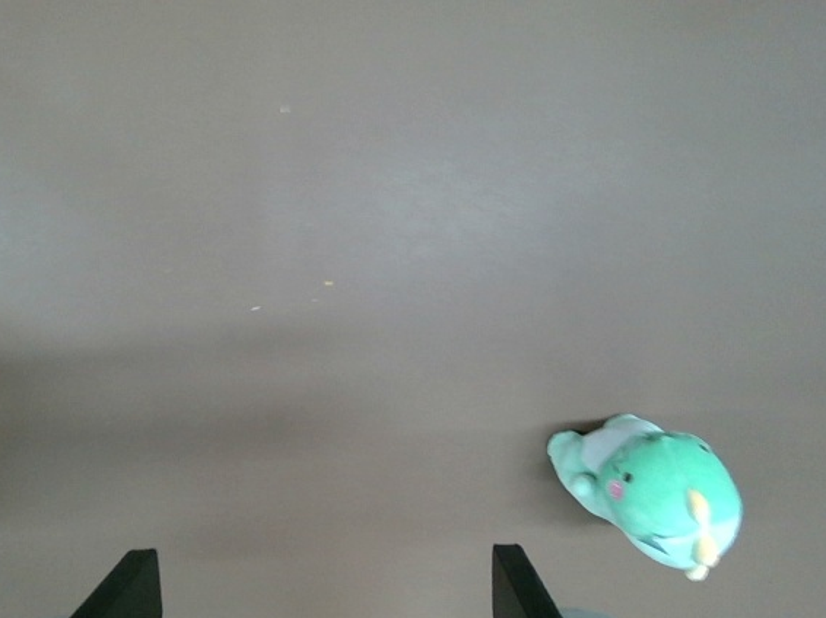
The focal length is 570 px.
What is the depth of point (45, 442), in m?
0.613
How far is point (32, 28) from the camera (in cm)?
54.5
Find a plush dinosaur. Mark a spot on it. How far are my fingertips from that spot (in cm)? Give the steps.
Where the fingertips would meet: at (326, 557), depth ≈ 16.4 cm
Plush dinosaur: at (651, 493), depth ≈ 44.3 cm
Ahead = object depth - fingertip depth = 44.3 - 16.4 = 27.9 cm
Right of the fingertips ≈ 23.8 cm
Down from the fingertips ≈ 5.2 cm
Total distance = √(ahead² + right² + down²) = √(27.9² + 23.8² + 5.2²) = 37.0 cm
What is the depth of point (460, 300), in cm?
58.8
